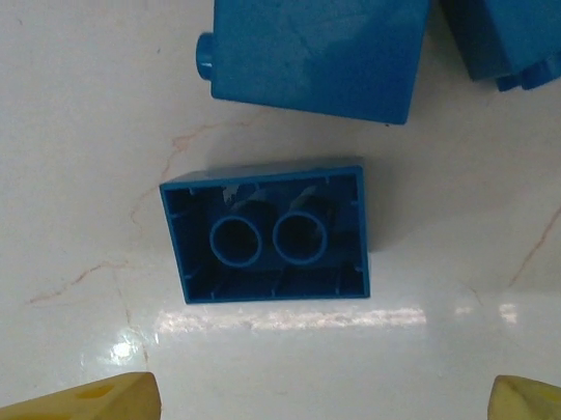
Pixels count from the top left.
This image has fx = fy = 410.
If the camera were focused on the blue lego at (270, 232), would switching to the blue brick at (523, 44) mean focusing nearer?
yes

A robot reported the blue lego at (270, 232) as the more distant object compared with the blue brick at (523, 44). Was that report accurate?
yes

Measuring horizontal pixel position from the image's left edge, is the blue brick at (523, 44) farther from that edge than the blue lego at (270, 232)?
yes

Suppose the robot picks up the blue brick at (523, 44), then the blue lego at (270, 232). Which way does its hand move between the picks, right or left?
left

